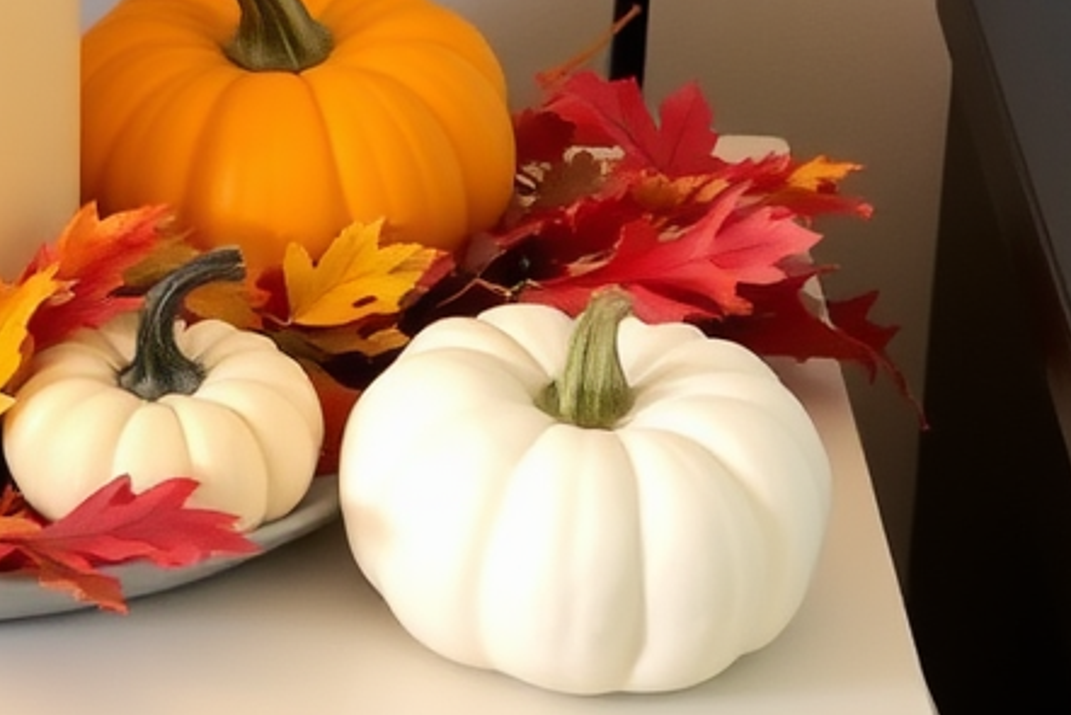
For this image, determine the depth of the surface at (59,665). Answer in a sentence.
Seen from the camera, the surface at (59,665) lies at a depth of 1.26 m.
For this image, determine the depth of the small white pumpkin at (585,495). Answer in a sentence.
Seen from the camera, the small white pumpkin at (585,495) lies at a depth of 1.21 m.
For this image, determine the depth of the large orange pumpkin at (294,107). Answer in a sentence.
Seen from the camera, the large orange pumpkin at (294,107) lies at a depth of 1.33 m.
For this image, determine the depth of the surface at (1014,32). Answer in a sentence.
Seen from the camera, the surface at (1014,32) lies at a depth of 1.50 m.
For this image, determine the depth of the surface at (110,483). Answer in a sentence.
Seen from the camera, the surface at (110,483) lies at a depth of 1.24 m.
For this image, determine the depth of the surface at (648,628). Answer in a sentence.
Seen from the camera, the surface at (648,628) lies at a depth of 1.22 m.
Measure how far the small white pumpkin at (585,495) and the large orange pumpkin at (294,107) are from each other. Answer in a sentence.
A straight line from the small white pumpkin at (585,495) to the large orange pumpkin at (294,107) would be 0.16 m long.
